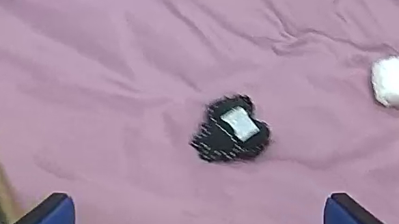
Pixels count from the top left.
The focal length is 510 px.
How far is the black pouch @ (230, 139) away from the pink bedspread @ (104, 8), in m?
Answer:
Approximately 0.174 m.
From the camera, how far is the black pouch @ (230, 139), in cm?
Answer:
About 41.0 cm from the camera.
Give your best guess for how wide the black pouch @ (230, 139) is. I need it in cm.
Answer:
Just about 5.7 cm.
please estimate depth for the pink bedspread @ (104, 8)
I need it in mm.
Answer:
I'd say 471 mm.
